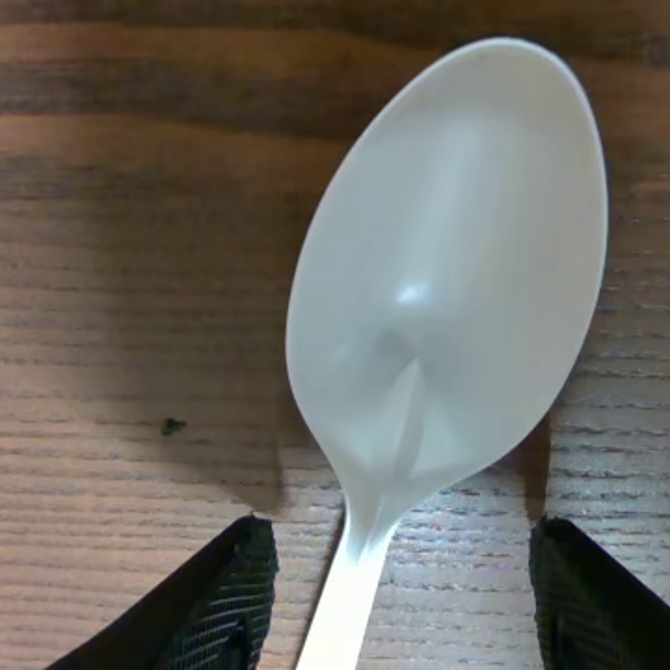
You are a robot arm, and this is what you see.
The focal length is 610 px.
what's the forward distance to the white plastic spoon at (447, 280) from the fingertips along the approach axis 0.9cm ahead.
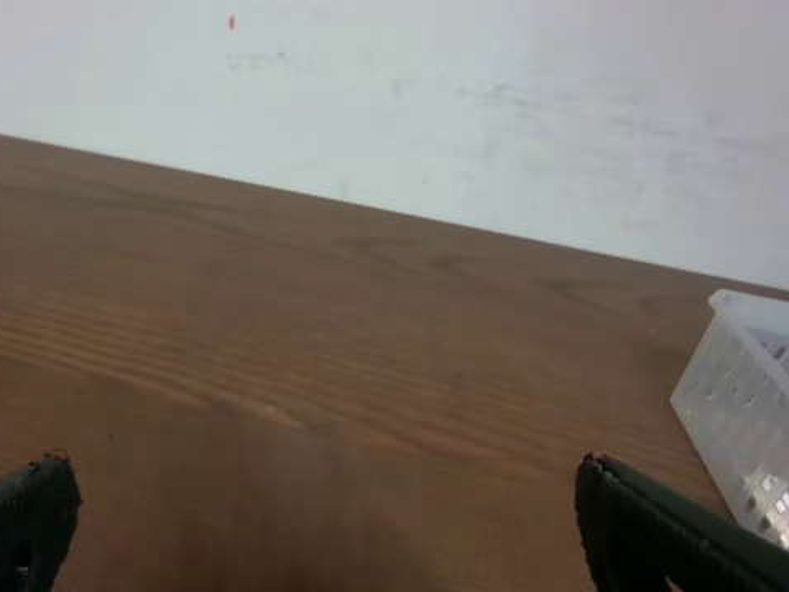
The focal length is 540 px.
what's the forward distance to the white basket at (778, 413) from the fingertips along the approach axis 15.5cm ahead.
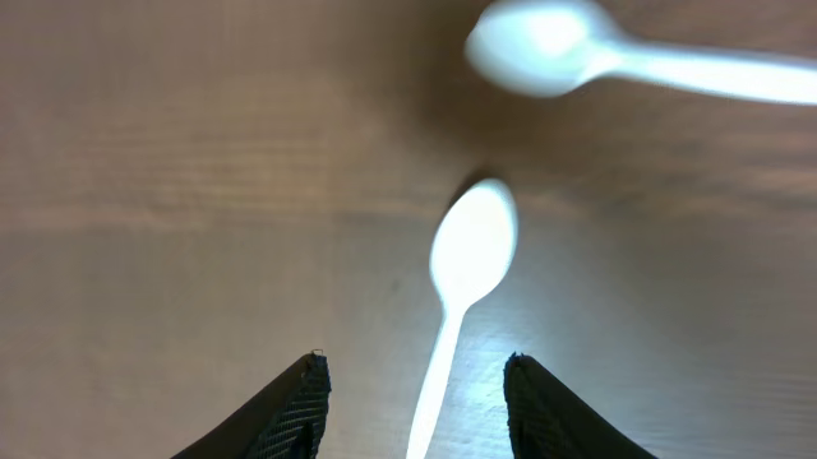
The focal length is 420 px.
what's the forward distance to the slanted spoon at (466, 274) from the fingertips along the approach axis 11.8cm ahead.
